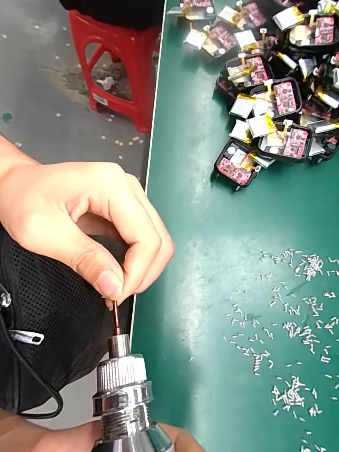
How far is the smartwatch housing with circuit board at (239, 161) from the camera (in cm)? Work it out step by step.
Endpoints: (237, 140), (213, 178)
True span ≈ 4.3 cm
Span in the image = √((237 - 213)² + (178 - 140)²) = 45 px
Focal length ≈ 230 px
Distance = focal length × true span / span in the image = 230 × 4.3 / 45 = 22.0 cm
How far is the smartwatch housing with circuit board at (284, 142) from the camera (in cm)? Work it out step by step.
Endpoints: (257, 142), (312, 142)
True span ≈ 4.8 cm
Span in the image = 312 - 257 = 55 px
Distance = focal length × true span / span in the image = 230 × 4.8 / 55 = 20.1 cm
